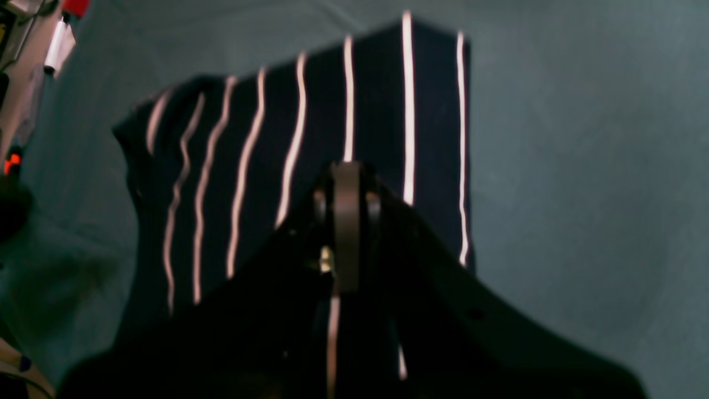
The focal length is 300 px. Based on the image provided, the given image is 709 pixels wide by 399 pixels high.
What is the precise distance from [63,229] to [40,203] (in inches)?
3.04

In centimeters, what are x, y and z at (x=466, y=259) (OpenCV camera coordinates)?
(5.7, 3.0, 15.5)

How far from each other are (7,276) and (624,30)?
2.018 ft

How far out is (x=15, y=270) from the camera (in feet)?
1.15

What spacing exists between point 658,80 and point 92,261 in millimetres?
441

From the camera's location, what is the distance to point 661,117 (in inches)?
5.27

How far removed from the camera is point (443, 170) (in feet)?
0.56

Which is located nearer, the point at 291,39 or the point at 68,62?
the point at 291,39

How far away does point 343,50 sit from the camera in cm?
21.6

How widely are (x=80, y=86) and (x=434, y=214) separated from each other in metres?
0.47

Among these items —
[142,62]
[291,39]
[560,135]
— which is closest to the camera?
[560,135]

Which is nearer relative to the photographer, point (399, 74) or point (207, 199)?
point (399, 74)

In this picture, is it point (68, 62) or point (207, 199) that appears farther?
point (68, 62)

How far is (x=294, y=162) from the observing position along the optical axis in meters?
0.21

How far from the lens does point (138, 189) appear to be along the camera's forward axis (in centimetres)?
28.2

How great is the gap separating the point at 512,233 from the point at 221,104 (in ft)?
0.79

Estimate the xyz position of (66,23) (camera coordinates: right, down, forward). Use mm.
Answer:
(-429, -261, 441)

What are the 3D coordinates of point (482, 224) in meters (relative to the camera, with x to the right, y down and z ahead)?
(0.065, 0.012, 0.156)

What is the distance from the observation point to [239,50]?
264mm

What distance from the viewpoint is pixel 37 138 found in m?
0.40

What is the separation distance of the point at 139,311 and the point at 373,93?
26.1 cm

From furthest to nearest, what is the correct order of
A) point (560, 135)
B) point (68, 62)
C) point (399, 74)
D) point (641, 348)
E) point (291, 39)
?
point (68, 62) > point (291, 39) > point (399, 74) > point (560, 135) > point (641, 348)

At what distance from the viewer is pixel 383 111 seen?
0.632 ft
